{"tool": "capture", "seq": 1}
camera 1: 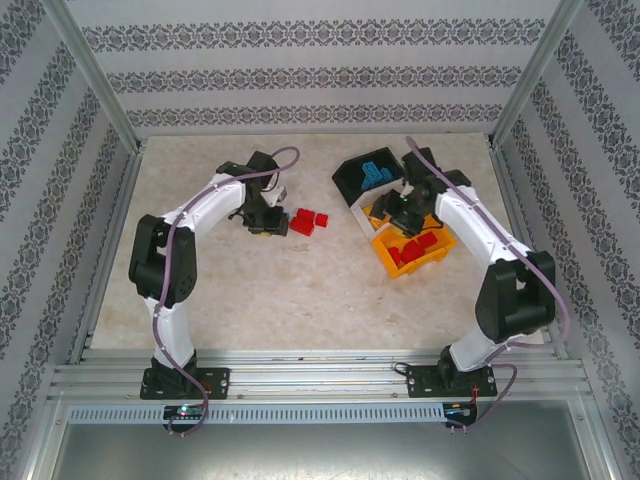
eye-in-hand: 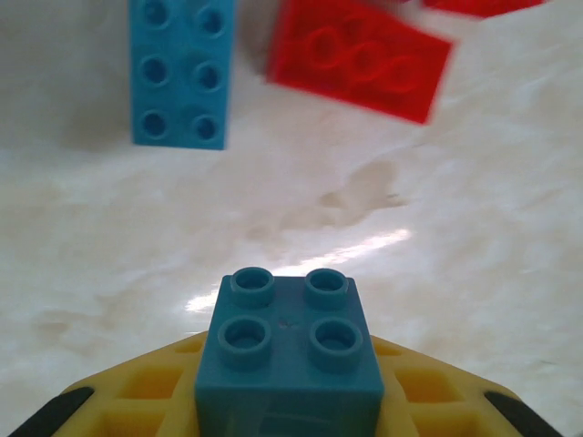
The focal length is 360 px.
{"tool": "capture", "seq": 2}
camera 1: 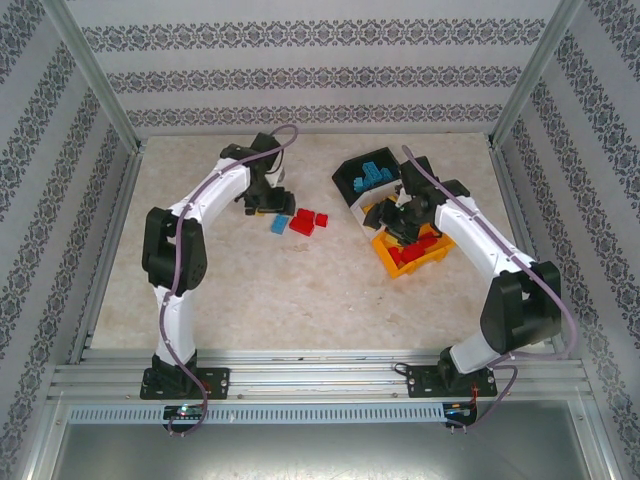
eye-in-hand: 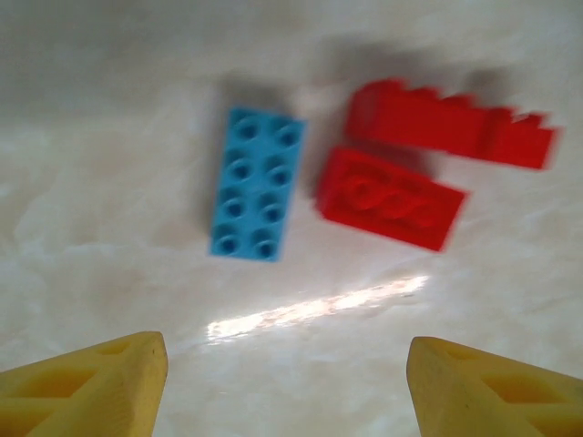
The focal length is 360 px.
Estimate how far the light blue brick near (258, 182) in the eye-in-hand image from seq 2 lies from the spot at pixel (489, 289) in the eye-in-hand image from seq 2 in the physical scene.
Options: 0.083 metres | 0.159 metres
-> 0.159 metres
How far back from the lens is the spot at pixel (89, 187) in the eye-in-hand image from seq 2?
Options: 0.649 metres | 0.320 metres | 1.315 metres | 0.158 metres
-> 0.158 metres
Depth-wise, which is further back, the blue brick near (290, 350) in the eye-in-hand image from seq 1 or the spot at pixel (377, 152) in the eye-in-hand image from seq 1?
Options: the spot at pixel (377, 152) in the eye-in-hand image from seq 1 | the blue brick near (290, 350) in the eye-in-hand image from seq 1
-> the spot at pixel (377, 152) in the eye-in-hand image from seq 1
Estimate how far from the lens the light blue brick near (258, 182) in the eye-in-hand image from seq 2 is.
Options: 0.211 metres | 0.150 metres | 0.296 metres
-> 0.150 metres
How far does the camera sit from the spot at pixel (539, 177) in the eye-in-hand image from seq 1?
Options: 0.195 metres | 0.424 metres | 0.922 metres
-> 0.195 metres
